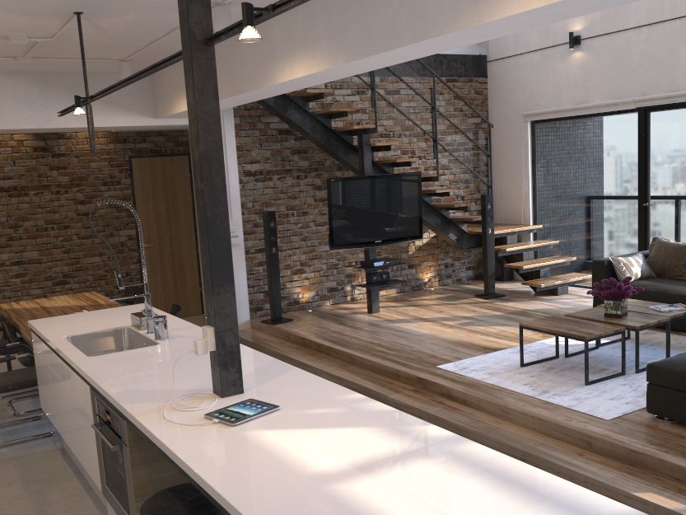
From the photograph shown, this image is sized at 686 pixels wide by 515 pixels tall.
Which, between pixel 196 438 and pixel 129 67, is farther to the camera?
pixel 129 67

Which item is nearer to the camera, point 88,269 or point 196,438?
point 196,438

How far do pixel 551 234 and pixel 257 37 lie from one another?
24.5 ft

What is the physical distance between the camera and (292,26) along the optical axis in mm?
4859

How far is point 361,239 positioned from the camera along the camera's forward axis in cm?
775

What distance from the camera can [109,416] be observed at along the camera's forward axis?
3.26 m

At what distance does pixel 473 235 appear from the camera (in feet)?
30.2

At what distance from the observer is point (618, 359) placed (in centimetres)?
568

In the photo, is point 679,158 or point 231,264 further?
point 679,158

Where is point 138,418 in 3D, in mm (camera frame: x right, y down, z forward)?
(-791, 622, 2798)

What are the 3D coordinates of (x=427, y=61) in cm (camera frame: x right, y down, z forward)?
(105, -244, 919)

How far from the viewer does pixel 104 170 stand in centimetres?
891

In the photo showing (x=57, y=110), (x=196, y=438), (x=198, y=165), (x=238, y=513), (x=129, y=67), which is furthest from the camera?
(x=57, y=110)

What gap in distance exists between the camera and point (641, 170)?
7.98 meters

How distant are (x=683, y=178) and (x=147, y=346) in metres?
5.90

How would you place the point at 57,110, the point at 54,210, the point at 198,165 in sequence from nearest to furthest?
the point at 198,165 < the point at 57,110 < the point at 54,210

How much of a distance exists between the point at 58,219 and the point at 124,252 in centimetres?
88

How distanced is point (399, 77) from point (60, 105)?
3425mm

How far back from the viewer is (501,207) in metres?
9.77

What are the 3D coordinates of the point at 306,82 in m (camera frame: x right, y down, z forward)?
(-0.26, -1.23, 5.20)

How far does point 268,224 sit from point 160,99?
5.46 ft

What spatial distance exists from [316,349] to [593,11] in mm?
4360

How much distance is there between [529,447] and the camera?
14.2ft
